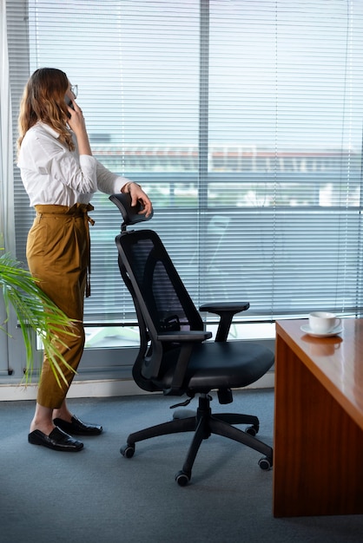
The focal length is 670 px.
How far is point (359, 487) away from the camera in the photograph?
2.38m

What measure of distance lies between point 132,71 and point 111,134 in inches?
13.8

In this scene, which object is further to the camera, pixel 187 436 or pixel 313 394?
pixel 187 436

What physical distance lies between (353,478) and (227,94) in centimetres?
215

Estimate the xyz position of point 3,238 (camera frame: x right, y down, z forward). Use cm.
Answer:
(-95, -18, 356)

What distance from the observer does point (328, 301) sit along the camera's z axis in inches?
152

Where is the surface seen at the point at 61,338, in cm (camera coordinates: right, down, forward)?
(-54, 30, 298)

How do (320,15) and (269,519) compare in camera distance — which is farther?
(320,15)

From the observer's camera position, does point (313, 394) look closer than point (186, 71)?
Yes

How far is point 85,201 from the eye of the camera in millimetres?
3037

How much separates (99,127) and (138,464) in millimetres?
1779

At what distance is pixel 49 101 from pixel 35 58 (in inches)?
28.1

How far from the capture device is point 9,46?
135 inches

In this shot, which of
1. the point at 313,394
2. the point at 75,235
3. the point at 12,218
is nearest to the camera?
the point at 313,394

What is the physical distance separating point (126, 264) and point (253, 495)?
1013mm

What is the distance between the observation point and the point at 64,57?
3.48m

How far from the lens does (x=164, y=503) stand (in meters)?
2.47

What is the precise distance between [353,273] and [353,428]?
1657mm

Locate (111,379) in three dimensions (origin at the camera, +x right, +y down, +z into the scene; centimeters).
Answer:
(-39, 60, 372)

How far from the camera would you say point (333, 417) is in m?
2.33

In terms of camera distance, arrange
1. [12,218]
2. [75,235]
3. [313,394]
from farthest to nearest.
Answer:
1. [12,218]
2. [75,235]
3. [313,394]

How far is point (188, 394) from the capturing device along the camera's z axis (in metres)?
2.71

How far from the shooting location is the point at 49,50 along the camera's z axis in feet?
11.4
